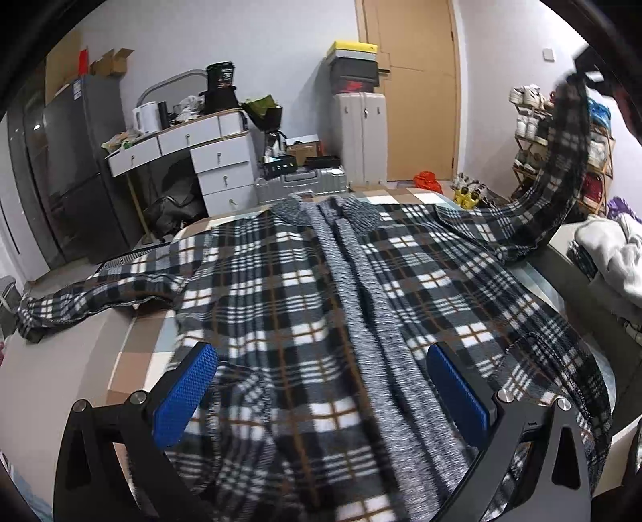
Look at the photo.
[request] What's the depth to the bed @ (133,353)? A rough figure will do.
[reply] Close to 23 centimetres.
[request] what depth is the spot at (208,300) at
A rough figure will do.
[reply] About 28 centimetres.
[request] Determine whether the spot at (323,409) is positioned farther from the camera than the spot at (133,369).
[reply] No
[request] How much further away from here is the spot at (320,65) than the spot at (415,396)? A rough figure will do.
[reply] Estimated 101 centimetres.
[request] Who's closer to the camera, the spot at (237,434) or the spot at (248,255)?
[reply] Should be the spot at (237,434).
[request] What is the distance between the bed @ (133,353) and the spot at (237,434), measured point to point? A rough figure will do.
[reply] It's about 19 centimetres.
